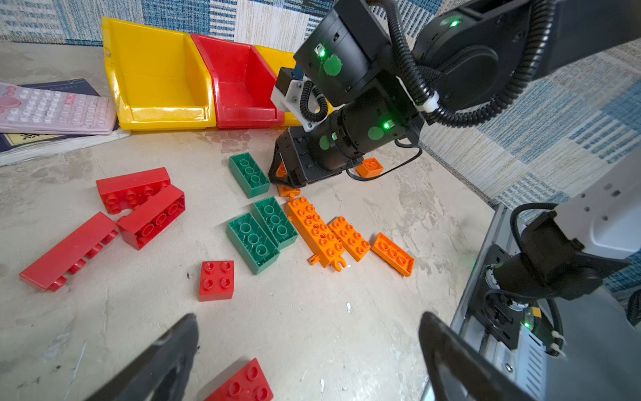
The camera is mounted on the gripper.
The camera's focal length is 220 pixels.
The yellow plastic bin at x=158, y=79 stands 8 centimeters high.
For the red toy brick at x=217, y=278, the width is 3 centimeters.
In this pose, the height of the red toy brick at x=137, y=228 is 3 centimeters.
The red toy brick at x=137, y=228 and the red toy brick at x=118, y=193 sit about 5 centimeters from each other.
